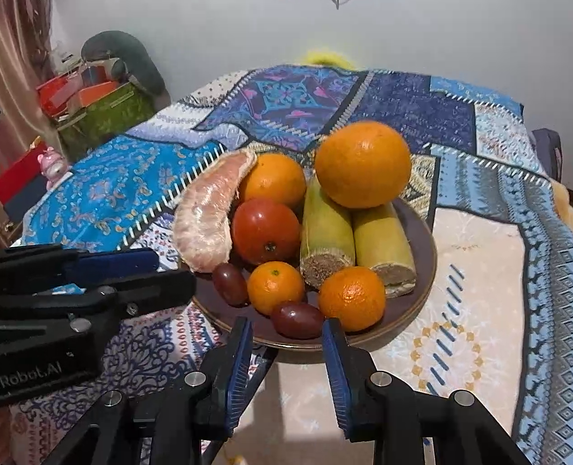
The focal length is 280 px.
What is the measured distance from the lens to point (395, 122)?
35.8 centimetres

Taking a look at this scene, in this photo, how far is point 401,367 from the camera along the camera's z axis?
0.462 feet

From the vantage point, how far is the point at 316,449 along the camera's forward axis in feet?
0.37

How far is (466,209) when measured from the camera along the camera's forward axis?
0.23 metres

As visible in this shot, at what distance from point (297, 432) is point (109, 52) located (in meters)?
1.70

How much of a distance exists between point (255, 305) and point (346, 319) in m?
0.06

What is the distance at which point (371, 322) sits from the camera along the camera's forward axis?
136mm

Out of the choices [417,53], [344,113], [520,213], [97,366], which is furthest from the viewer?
[417,53]

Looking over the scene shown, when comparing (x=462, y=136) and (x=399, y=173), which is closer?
(x=399, y=173)

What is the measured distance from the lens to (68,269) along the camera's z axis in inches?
4.51

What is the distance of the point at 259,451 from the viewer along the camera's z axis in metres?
0.12

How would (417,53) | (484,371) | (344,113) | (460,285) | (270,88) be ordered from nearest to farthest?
(484,371)
(460,285)
(344,113)
(270,88)
(417,53)

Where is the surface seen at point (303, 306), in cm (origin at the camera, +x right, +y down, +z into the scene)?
(0.9, 3.9, 14.6)

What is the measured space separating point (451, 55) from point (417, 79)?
79.7cm

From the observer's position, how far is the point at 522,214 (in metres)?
0.21

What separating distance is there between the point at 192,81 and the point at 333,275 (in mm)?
1508

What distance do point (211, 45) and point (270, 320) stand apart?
142.3cm

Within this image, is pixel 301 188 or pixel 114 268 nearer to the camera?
pixel 114 268

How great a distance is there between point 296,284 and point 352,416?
0.333 feet

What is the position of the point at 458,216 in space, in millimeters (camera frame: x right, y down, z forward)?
(160, -18, 226)

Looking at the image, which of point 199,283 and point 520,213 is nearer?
point 199,283

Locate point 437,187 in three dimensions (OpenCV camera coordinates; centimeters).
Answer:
(16.2, -5.2, 26.8)

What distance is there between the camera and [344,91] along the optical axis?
44.2cm
